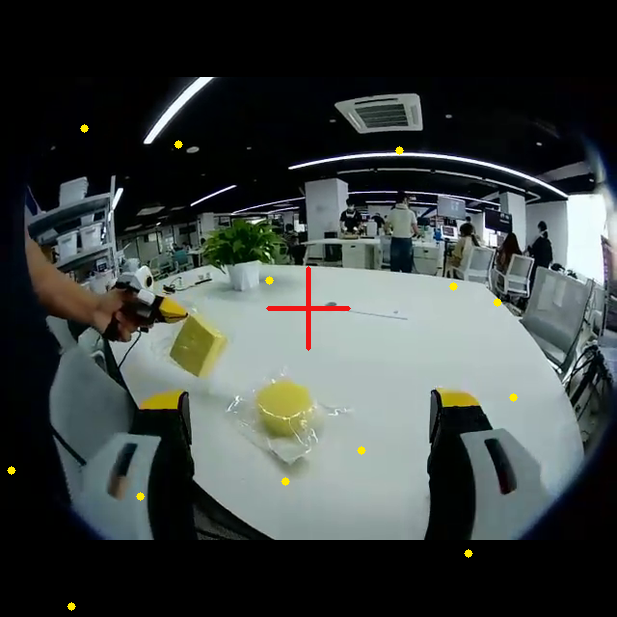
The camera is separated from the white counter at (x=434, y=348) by 38.5 centimetres.
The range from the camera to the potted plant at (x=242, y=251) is 80.7 centimetres.
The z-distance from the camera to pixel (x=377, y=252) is 329.6 centimetres.
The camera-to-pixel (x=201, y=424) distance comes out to 24.1 centimetres.
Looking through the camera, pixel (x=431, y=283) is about 82.2 centimetres away.
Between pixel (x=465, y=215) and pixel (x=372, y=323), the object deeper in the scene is pixel (x=465, y=215).
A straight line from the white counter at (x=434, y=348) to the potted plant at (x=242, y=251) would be 77.6 centimetres long.
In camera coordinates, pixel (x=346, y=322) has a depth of 54.2 centimetres.
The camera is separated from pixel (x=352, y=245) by 312.5 centimetres.
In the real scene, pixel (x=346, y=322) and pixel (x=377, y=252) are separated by 310.4 centimetres, point to point.
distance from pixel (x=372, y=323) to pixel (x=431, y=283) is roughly 51.9 centimetres
